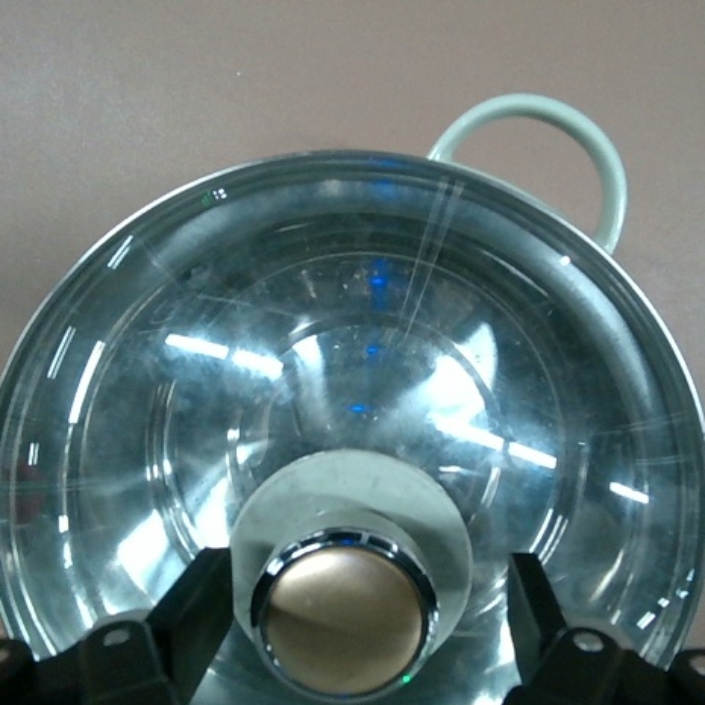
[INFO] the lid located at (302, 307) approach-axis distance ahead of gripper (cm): 8
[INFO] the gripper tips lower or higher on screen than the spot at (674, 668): higher
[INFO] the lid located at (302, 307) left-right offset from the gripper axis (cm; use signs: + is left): 3
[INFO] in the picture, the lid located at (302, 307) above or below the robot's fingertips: above
